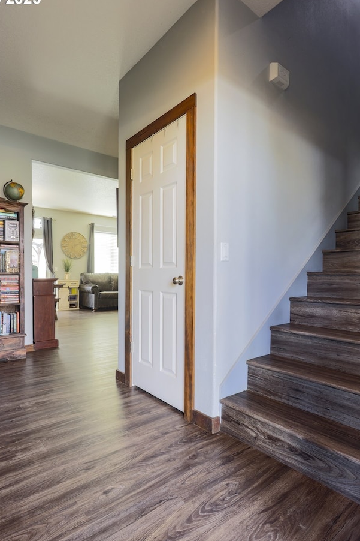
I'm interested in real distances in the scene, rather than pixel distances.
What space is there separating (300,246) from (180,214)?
3.52 ft

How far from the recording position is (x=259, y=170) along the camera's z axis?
217 centimetres

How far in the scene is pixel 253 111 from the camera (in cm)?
213

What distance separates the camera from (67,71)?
2773mm

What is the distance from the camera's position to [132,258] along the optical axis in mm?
2697

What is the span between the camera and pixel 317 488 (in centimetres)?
141

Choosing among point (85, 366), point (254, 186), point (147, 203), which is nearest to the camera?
point (254, 186)

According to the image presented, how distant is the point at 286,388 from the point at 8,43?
10.7 feet

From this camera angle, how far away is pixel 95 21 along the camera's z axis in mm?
2227

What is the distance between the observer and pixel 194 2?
2.07m

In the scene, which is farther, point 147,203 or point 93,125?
point 93,125

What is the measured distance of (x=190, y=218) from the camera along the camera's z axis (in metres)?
2.06

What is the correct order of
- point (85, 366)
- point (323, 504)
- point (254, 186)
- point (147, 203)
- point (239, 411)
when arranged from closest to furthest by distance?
1. point (323, 504)
2. point (239, 411)
3. point (254, 186)
4. point (147, 203)
5. point (85, 366)

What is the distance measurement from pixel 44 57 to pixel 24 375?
2.89 m

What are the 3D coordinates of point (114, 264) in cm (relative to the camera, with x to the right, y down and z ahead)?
(-216, -20, 996)

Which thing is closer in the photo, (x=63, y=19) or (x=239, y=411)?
(x=239, y=411)

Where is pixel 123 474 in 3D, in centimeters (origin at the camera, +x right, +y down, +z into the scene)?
(-28, 102, 150)

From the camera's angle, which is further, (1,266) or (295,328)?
(1,266)

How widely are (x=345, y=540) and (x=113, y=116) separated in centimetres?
398

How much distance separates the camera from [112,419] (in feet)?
6.79

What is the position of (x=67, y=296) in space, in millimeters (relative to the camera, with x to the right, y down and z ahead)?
(-3178, 738, 8566)

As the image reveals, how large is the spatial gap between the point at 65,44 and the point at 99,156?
7.06 ft

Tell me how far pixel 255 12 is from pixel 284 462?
2.85 m
